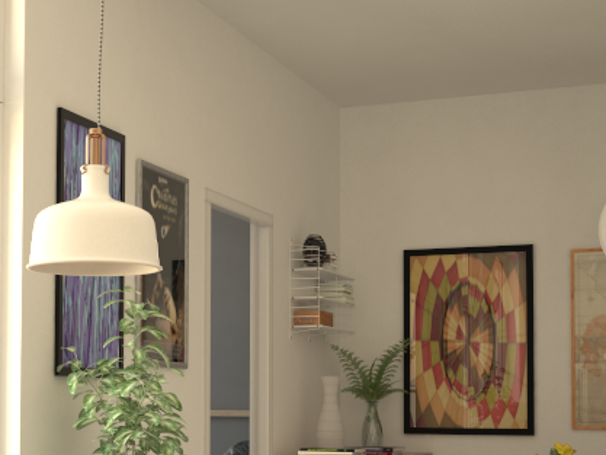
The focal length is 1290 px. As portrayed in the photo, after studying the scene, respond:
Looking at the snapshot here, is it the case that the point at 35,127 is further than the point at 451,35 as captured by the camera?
No

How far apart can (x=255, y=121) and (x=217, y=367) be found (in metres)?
2.16

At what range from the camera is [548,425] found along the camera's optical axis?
7711mm

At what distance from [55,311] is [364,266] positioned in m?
3.74

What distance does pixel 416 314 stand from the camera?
802 centimetres

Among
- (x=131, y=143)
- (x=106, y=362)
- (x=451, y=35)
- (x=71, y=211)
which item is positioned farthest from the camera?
(x=451, y=35)

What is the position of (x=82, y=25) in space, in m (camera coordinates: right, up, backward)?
(-0.86, 0.78, -5.02)

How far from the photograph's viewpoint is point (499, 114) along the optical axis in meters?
8.05

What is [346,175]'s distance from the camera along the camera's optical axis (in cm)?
830

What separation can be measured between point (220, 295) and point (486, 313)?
1.73 meters

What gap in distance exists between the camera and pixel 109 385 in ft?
14.6

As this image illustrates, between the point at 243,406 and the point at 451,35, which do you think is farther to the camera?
the point at 243,406

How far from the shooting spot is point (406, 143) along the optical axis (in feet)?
26.9

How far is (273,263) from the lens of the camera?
7030 millimetres

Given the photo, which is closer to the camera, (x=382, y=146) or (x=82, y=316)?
(x=82, y=316)

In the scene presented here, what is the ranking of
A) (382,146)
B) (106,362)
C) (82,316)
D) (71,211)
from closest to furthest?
(71,211) < (106,362) < (82,316) < (382,146)

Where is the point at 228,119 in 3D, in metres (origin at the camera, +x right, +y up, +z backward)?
(-0.37, 0.53, -6.48)

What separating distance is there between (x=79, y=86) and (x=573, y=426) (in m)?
4.00

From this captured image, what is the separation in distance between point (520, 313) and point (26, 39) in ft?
13.5

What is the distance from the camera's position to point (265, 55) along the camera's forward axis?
23.1 feet

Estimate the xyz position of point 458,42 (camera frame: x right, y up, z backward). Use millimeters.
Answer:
(797, 952, -6964)

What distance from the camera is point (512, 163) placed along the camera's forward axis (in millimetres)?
7989

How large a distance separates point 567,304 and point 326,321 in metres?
1.48
